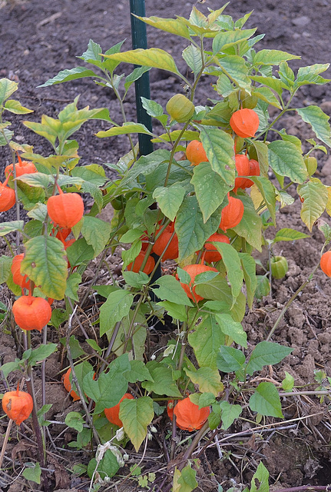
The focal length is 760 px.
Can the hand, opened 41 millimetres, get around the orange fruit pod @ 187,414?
no

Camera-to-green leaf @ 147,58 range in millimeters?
929 millimetres

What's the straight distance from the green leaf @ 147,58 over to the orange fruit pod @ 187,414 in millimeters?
462 millimetres

